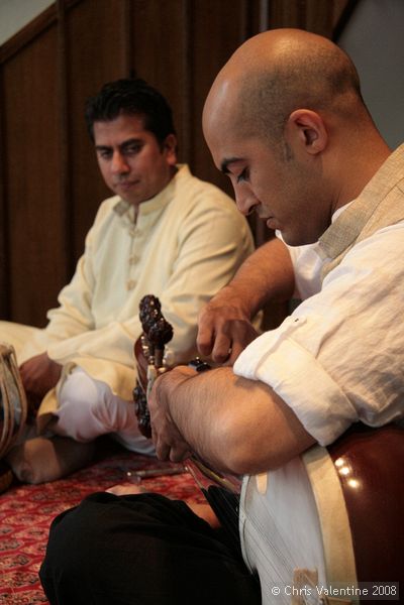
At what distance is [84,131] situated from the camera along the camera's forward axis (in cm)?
430

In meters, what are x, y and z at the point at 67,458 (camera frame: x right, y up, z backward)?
(-0.51, -0.59, -2.96)

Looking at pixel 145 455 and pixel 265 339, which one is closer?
pixel 265 339

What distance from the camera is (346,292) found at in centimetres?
111

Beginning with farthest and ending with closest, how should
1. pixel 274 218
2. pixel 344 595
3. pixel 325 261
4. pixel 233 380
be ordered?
pixel 325 261, pixel 274 218, pixel 233 380, pixel 344 595

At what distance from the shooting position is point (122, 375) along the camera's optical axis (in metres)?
2.97

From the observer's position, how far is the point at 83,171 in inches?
170

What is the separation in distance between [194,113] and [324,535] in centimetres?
350

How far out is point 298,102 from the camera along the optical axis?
4.56 ft

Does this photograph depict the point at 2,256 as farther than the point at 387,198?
Yes

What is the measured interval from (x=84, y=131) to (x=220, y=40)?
2.91 ft

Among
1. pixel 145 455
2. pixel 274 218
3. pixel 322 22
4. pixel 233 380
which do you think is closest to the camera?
pixel 233 380

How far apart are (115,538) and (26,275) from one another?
3.16 metres

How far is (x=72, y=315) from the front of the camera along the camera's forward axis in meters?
3.59

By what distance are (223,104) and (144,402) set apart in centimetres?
98

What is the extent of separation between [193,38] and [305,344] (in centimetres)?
345

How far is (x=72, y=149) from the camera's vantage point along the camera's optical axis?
4.32 m

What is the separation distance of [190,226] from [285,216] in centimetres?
174

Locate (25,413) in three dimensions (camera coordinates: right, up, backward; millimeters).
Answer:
(-634, -402, -2812)

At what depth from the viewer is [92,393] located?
2.98 meters

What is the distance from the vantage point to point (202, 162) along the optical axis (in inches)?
168

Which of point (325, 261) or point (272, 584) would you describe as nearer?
point (272, 584)

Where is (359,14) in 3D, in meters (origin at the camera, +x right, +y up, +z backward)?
(0.73, 1.35, -3.66)
